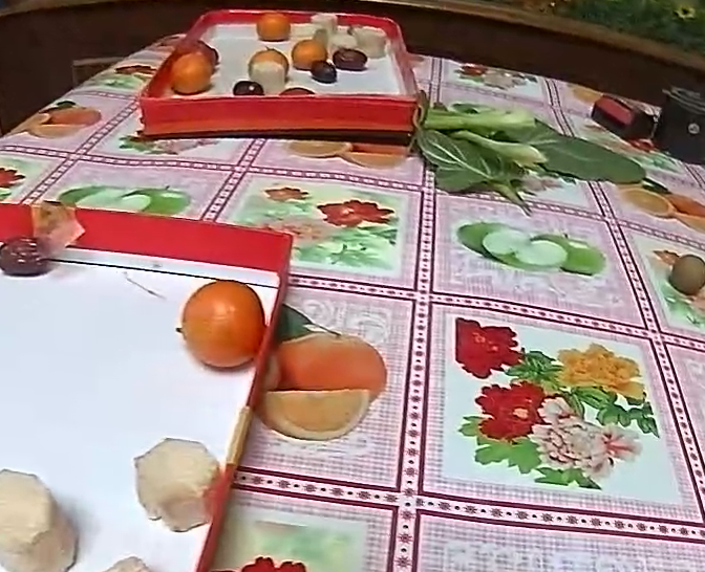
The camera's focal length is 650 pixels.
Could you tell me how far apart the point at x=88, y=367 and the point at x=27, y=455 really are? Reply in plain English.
The segment joining the point at x=88, y=367 and the point at x=27, y=455 has a length of 0.049 m.
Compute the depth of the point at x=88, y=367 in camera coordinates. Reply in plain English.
The scene depth at the point at x=88, y=367 is 0.245 m.
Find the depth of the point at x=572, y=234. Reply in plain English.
The point at x=572, y=234 appears at a camera distance of 0.382 m.
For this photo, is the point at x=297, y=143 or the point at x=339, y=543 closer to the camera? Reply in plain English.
In this photo, of the point at x=297, y=143 and the point at x=339, y=543, the one closer to the camera is the point at x=339, y=543.
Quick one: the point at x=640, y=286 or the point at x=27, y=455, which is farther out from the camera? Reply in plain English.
From the camera's viewpoint, the farther of the point at x=27, y=455 and the point at x=640, y=286 is the point at x=640, y=286.
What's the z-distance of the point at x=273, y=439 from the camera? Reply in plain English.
The range from the camera to the point at x=273, y=439 is 0.230 m.
